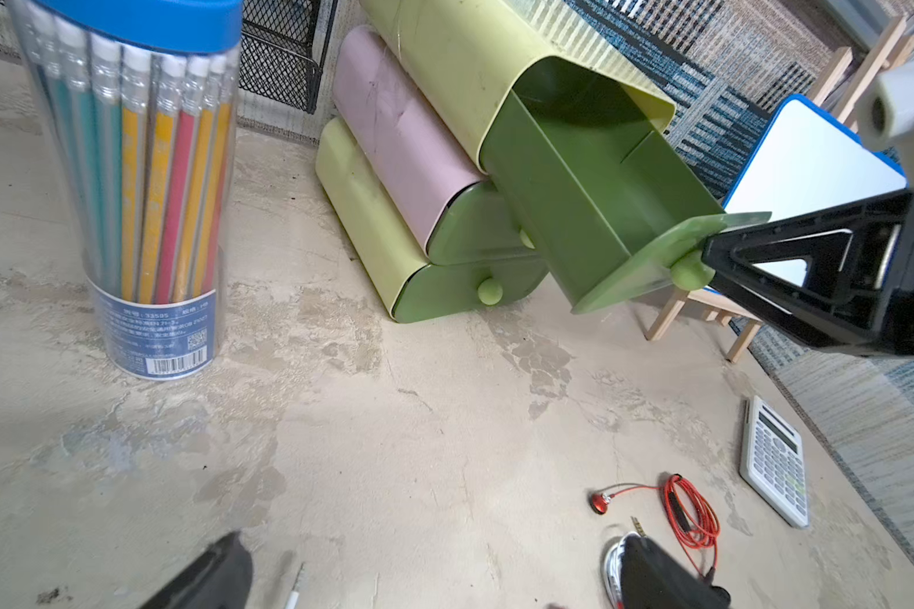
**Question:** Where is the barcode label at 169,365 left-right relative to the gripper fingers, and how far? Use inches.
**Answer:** Left 6 in

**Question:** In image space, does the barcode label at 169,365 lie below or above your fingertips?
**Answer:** Above

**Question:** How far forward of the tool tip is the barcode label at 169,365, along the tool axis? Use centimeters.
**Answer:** 14 cm

